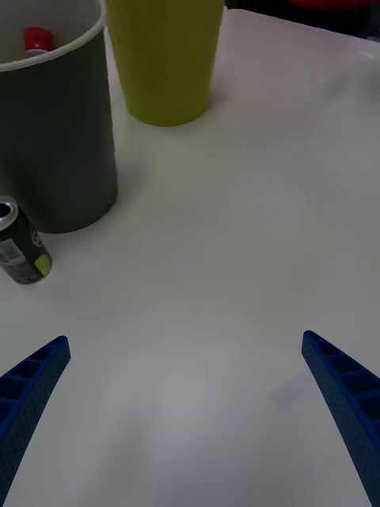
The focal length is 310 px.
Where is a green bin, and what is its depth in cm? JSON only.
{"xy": [164, 60], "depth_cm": 45.7}
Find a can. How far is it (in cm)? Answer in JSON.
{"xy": [20, 253], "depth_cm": 33.4}
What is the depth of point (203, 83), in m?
0.52
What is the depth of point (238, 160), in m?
0.52
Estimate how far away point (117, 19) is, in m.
0.43
